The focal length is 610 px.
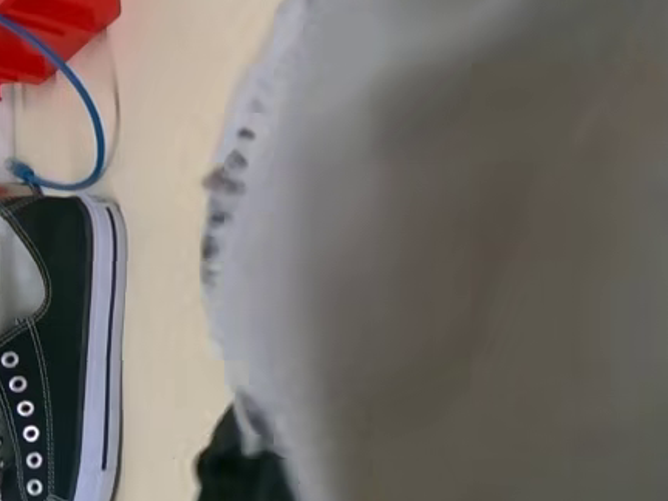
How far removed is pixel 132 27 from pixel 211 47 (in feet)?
0.34

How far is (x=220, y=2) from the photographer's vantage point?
370 mm

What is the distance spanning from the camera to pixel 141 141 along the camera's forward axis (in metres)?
0.43

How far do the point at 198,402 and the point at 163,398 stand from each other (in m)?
0.04

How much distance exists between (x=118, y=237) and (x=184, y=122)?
0.326 feet

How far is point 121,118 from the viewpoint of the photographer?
0.45 metres

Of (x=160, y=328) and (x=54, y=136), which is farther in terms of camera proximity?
(x=54, y=136)

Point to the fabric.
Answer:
(528, 221)

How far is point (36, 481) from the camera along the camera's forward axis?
42.3cm

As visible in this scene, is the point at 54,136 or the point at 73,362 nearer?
the point at 73,362

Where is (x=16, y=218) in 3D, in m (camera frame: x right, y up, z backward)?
(-0.209, 0.021, -0.413)

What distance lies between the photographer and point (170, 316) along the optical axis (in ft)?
1.30

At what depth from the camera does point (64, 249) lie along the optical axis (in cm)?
42.3

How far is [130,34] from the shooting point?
0.44 meters

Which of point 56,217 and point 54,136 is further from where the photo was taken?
point 54,136

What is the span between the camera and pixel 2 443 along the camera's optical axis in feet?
1.41

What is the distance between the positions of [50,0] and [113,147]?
0.11 m

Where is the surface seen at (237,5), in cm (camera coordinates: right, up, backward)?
(-5.6, 14.4, -35.7)
